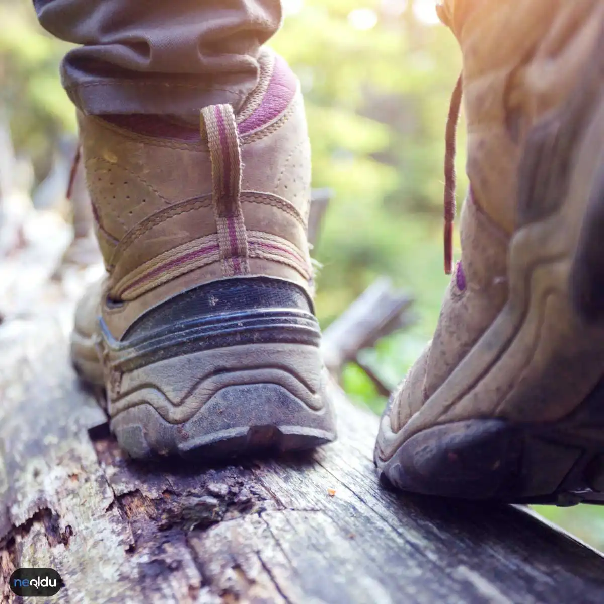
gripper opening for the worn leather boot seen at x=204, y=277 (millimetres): 96
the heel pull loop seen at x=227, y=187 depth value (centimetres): 37.9
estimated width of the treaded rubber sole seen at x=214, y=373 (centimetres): 10.0
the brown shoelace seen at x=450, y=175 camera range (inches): 13.9
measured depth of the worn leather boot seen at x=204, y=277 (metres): 0.381
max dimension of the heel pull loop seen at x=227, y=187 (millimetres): 71
